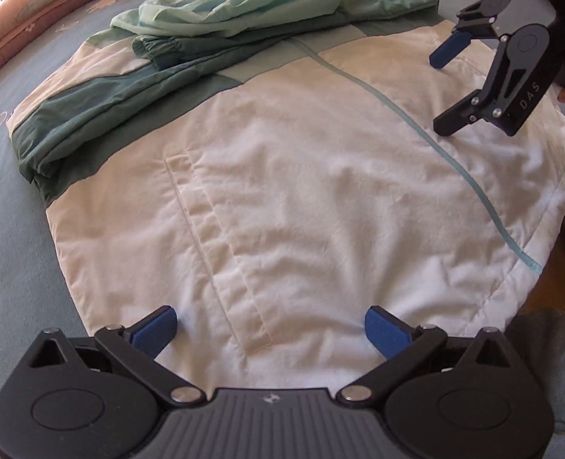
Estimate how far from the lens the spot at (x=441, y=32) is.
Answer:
Its depth is about 26.8 cm.
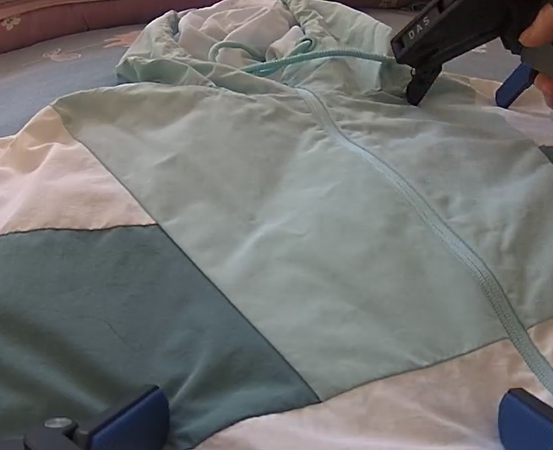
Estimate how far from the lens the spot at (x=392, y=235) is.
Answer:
Its depth is about 20.4 cm.
